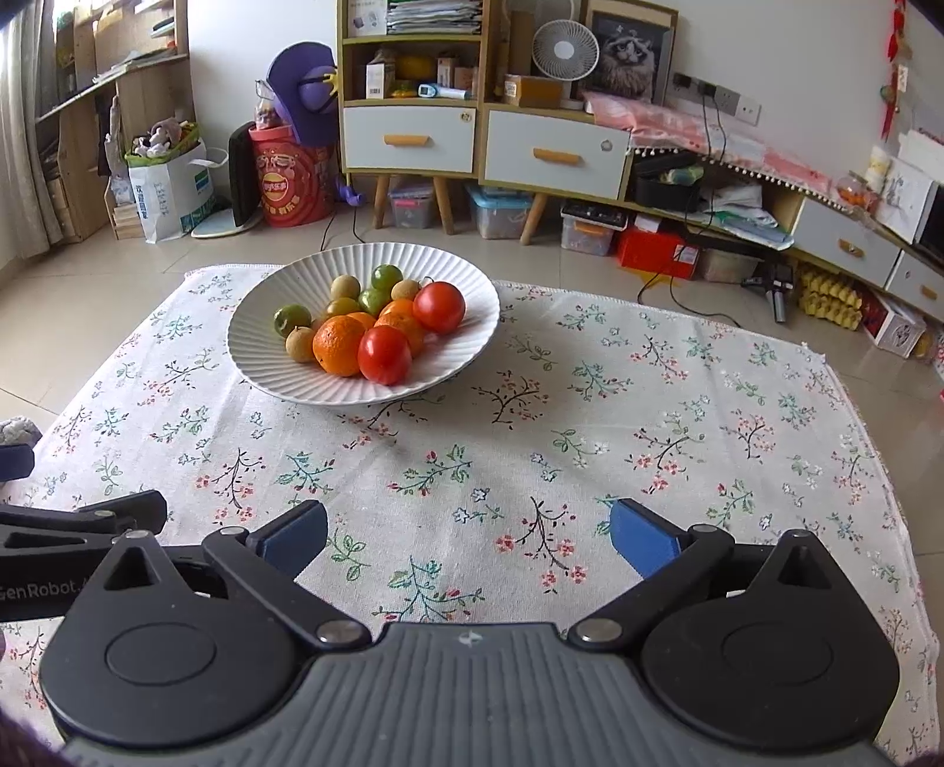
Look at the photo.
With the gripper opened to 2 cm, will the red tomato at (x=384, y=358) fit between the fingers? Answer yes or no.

No.

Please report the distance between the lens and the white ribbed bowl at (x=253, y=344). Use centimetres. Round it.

29 cm.

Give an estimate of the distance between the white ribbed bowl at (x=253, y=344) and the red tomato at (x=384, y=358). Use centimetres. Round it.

11 cm.

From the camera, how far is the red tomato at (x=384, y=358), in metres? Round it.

0.25 m.

